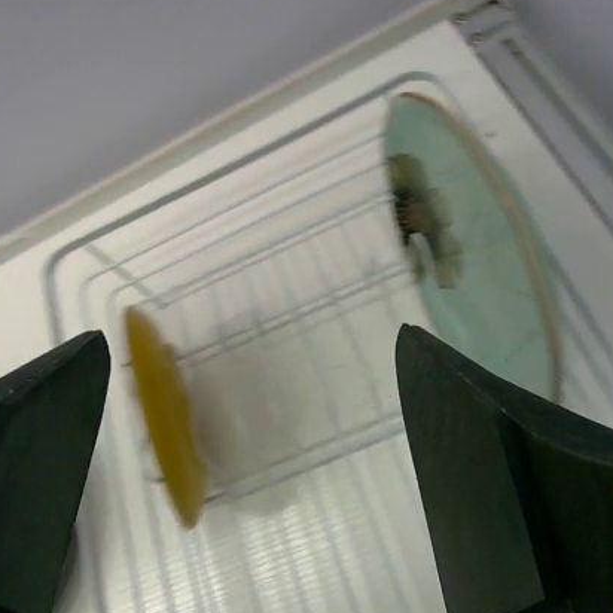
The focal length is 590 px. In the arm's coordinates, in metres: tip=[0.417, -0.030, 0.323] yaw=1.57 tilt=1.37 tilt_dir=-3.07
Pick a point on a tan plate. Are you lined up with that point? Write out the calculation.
Tan plate: at (161, 393)
Going straight down, the gripper lands at: (424, 485)
Offset right in the image ~ -0.126 m
Offset up in the image ~ 0.042 m
Image right, in the arm's axes = (cos(yaw), sin(yaw)) = (cos(1.57), sin(1.57)) = (0.001, 1.000)
Image up, in the arm's axes = (-sin(yaw), cos(yaw)) = (-1.000, 0.001)
Move = offset right * image right + offset up * image up = -0.126 * (0.001, 1.000) + 0.042 * (-1.000, 0.001) = (-0.042, -0.126) m
Goal = tip + move = (0.417, -0.030) + (-0.042, -0.126) = (0.375, -0.156) m
Length of the move = sqrt((-0.042)**2 + (-0.126)**2) = 0.133 m
Lined up (within 0.02 m)? 0.133 >= 0.02, so no
